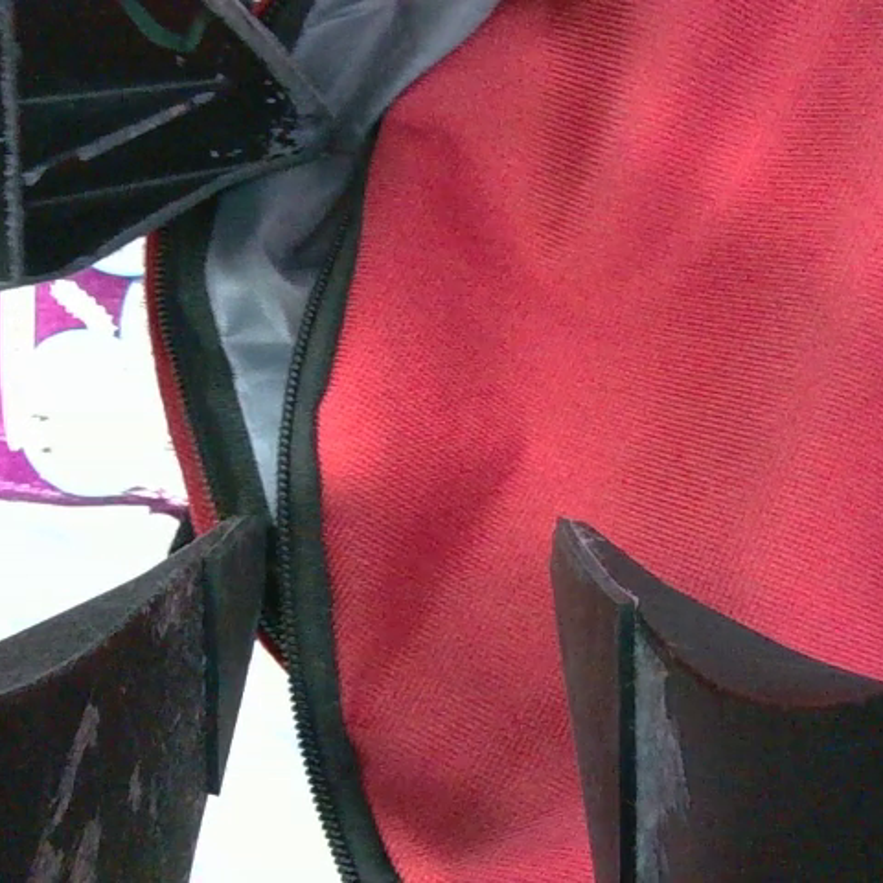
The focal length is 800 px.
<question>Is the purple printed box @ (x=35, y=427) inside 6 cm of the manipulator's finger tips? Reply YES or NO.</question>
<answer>NO</answer>
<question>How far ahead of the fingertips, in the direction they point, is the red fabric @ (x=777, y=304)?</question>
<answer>5 cm</answer>
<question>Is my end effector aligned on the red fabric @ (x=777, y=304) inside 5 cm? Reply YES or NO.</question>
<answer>NO</answer>
